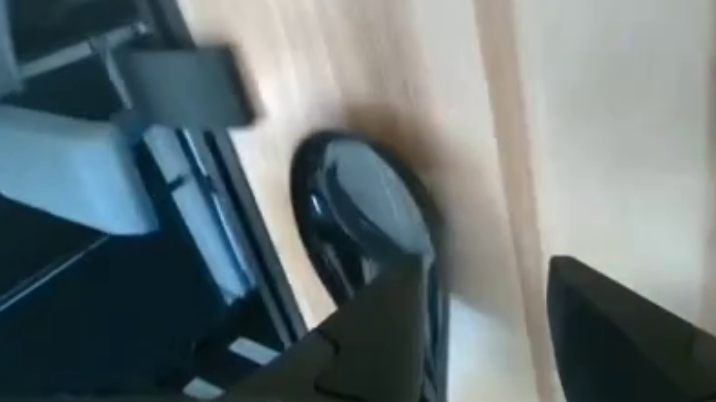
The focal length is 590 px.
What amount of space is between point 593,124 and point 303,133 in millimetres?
91

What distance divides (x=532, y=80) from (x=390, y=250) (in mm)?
67

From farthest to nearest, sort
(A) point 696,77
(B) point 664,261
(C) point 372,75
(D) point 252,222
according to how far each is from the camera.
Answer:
(D) point 252,222 → (C) point 372,75 → (B) point 664,261 → (A) point 696,77

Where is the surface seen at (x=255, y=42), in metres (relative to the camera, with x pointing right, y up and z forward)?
(-0.029, 0.045, 0.173)

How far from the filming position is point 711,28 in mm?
92

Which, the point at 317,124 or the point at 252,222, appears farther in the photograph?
the point at 252,222

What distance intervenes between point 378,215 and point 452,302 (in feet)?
0.118

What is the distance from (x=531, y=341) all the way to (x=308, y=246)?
73 mm

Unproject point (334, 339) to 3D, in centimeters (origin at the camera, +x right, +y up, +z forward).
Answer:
(-0.3, -1.7, 7.4)

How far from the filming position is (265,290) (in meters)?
0.254

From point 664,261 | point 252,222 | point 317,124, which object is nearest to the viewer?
point 664,261

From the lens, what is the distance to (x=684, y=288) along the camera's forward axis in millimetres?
120

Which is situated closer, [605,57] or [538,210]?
[605,57]

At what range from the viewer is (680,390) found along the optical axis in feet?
0.191

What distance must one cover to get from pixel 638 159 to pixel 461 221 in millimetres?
53

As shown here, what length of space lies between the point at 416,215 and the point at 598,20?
69mm

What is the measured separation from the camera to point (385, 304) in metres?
0.084

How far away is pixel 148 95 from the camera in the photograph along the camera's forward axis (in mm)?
209

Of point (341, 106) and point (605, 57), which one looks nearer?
point (605, 57)

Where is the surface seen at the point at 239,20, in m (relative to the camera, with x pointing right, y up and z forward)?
(-0.033, 0.051, 0.172)

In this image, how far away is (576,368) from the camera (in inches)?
3.46

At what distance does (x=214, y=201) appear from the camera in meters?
0.239

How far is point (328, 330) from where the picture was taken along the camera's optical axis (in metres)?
0.077
